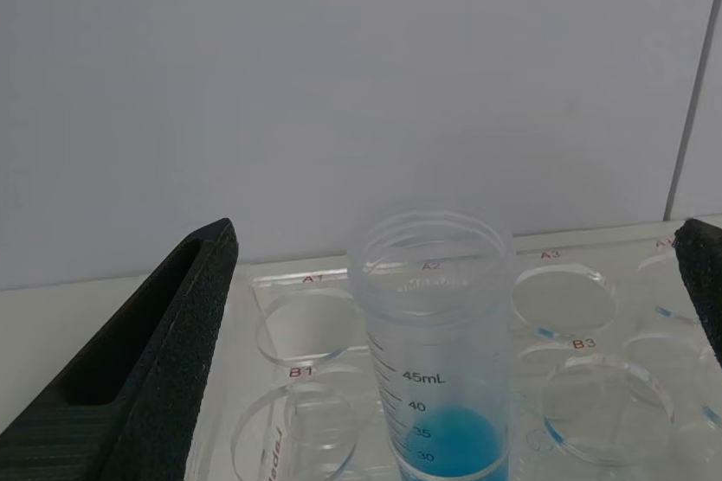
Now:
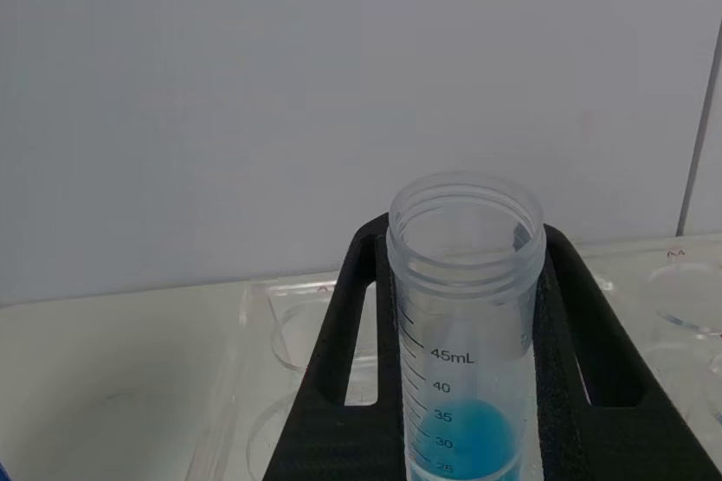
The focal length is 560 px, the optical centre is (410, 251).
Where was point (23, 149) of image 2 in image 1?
out of view
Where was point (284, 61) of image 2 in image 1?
[268, 45]
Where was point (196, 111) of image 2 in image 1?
[178, 96]
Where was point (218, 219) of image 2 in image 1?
[202, 207]
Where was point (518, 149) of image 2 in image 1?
[508, 137]
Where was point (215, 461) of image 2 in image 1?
[200, 454]
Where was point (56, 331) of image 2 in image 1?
[36, 321]
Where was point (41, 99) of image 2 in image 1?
[16, 83]
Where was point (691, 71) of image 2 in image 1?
[683, 59]
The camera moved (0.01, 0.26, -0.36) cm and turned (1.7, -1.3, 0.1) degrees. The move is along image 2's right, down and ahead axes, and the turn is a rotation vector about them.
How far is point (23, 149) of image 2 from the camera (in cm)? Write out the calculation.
In image 1: out of view, so can't triangulate
Depth by eye ~ 25.5 cm
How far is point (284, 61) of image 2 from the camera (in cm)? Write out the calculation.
In image 1: (268, 45)
Lens distortion: small
Corrected for the turn = (268, 45) rotated by (-1.7, 1.3, -0.1) degrees = (282, 65)
Parallax in y = 65 - 61 = 4 px, too small to triangulate
Depth by eye ~ 23.4 cm
